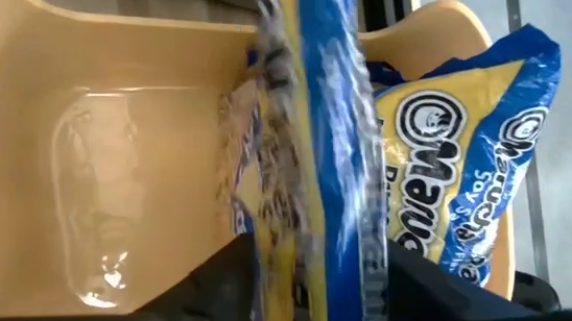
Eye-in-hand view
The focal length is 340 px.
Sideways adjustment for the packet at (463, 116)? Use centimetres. About 4.7 centimetres right.
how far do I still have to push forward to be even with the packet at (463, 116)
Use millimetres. It's 13 millimetres.
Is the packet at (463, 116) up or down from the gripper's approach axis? It's up.
